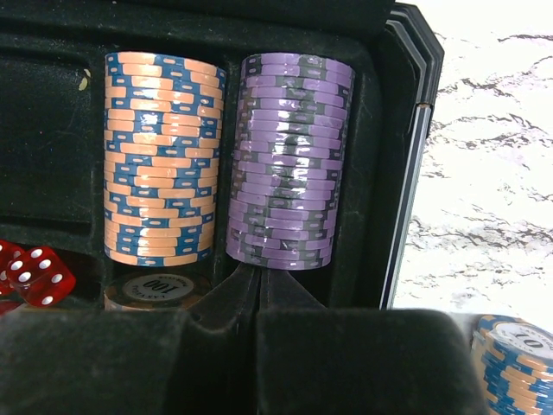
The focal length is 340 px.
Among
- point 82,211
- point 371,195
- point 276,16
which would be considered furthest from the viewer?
point 82,211

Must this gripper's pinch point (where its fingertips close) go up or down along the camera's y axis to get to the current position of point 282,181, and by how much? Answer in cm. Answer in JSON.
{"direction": "up", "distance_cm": 2.8}

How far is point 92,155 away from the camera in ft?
0.467

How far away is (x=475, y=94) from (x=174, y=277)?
15.6 centimetres

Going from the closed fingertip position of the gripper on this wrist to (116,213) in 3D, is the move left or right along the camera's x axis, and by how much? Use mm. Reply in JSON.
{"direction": "left", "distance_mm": 48}

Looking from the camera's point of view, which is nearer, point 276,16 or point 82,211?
point 276,16

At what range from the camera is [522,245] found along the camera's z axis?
16.8 centimetres

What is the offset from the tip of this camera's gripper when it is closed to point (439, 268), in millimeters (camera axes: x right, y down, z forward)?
(86, 10, 20)

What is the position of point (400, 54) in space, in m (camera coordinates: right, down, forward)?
(0.036, -0.047, 0.101)

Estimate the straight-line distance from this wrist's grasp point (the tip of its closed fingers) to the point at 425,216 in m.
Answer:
0.079

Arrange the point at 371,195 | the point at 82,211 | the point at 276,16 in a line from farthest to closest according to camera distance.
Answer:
the point at 82,211 → the point at 371,195 → the point at 276,16

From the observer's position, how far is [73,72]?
0.135 meters

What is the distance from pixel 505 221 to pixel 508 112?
0.052 m

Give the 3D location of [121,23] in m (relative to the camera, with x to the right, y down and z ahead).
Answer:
(-0.048, -0.057, 0.102)

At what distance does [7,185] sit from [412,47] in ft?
0.546

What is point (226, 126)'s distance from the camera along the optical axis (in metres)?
0.124

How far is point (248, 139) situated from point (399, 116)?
0.049 m

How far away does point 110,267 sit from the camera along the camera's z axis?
0.444 ft

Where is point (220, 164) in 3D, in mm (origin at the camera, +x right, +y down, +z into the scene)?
(-22, -17, 127)

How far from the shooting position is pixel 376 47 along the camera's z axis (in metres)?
0.105

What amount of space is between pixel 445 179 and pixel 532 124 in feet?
0.154

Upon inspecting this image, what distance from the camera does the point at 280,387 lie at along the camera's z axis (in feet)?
0.096

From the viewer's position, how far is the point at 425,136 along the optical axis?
4.12 inches

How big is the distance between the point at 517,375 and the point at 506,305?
1.63 inches

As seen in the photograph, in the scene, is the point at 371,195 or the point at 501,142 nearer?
the point at 371,195

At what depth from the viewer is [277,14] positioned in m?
0.098
